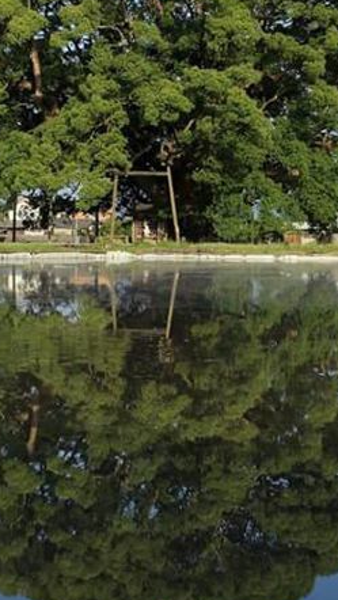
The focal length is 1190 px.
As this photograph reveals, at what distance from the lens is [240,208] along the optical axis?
54708 mm

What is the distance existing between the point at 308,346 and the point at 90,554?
964 cm

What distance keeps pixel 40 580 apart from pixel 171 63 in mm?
48714

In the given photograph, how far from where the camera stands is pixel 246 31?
50033 millimetres

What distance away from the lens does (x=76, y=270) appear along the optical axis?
38101 millimetres

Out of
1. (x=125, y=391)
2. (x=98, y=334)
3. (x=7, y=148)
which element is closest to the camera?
(x=125, y=391)

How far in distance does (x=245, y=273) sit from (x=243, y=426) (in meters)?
28.0

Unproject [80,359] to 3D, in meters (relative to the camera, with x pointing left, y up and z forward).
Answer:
(1.01, -0.67, 13.67)

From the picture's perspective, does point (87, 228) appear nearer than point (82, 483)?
No

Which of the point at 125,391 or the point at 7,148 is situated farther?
the point at 7,148

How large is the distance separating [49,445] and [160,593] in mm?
3348

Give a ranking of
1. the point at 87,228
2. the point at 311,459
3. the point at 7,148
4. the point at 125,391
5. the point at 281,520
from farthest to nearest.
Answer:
the point at 87,228
the point at 7,148
the point at 125,391
the point at 311,459
the point at 281,520

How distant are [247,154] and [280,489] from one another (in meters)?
44.9

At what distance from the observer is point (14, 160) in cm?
5113

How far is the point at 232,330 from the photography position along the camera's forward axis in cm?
1733

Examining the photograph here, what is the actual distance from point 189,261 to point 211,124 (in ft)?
25.9

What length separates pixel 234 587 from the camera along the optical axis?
5.43 meters

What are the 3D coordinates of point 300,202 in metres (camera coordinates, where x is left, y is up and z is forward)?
(-6.22, 4.59, 55.89)

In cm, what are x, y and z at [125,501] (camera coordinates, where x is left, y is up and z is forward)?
(25, -116, 692)

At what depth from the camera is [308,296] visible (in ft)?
84.9

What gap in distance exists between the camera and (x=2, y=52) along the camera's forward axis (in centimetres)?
5259

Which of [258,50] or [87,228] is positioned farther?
[87,228]

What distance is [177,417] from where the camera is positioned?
388 inches
